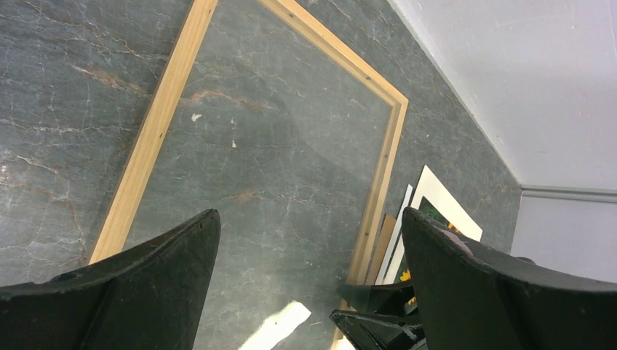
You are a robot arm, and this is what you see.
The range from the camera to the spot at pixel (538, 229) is 89.2 centimeters.
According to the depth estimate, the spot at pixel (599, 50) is 47.5 centimeters from the camera.
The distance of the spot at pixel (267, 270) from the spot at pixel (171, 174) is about 15.5 centimeters.
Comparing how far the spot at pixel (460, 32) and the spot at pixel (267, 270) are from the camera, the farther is the spot at pixel (460, 32).
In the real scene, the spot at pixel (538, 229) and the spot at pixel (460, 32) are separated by 66.7 centimeters, point to point.
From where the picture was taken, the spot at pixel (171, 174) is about 29.4 centimeters away.
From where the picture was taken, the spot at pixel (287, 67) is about 37.2 centimeters away.
